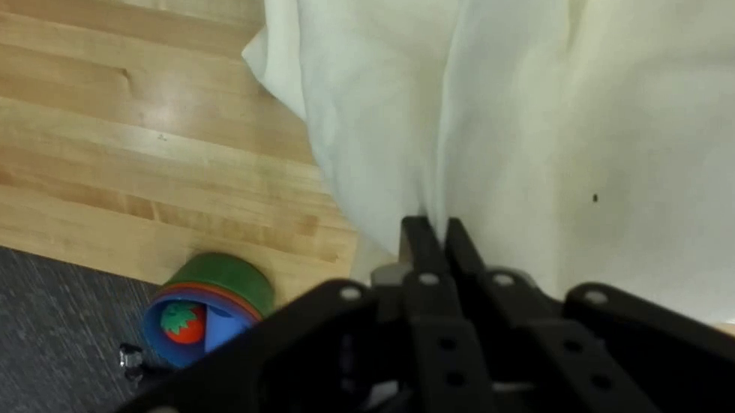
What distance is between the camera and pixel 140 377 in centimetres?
267.7

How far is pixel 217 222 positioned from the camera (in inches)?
19.87

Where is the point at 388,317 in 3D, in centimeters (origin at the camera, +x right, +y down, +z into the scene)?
(0.4, 2.4, 12.2)

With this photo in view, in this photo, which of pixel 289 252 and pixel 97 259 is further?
pixel 97 259

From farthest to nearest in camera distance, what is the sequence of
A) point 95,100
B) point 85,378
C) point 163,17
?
point 85,378 → point 95,100 → point 163,17

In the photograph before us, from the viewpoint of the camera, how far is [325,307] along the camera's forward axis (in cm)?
11.3

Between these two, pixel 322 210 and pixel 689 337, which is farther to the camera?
pixel 322 210

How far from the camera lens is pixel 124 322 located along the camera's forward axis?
7.975 ft

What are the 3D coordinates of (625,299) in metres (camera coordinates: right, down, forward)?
(0.055, 0.020, 0.122)

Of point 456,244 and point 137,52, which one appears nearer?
point 456,244

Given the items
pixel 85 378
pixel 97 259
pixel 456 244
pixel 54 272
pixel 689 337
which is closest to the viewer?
pixel 689 337

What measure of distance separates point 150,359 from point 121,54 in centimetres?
243.3

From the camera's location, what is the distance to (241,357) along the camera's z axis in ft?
0.316

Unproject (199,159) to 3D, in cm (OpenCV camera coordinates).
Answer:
(-14.3, -4.0, 46.1)

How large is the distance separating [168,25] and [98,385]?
9.776 ft

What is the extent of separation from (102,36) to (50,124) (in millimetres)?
114

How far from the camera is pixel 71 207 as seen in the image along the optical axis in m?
0.527

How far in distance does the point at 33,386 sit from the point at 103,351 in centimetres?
74.6

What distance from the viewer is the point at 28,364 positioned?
2.841m

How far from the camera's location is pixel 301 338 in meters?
0.103

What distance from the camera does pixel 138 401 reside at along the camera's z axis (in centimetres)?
8.6

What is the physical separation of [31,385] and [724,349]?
142.58 inches

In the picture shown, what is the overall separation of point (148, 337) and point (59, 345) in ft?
8.455
